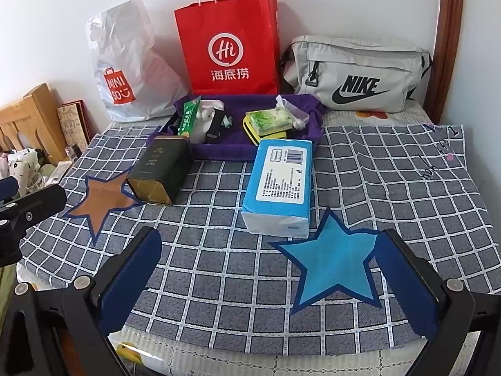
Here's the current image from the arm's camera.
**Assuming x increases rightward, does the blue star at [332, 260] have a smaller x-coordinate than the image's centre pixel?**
no

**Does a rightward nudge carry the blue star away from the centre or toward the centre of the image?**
away from the centre

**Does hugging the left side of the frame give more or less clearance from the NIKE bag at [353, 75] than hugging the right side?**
more

